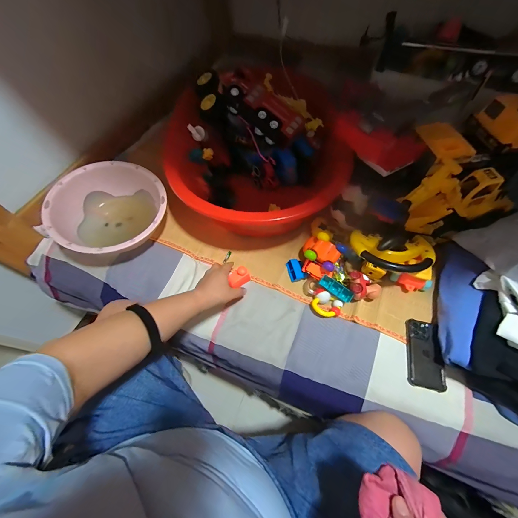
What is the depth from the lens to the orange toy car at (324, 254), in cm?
62.5
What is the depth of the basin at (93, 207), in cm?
69.1
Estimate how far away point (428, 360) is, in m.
0.52
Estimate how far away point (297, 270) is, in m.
0.64
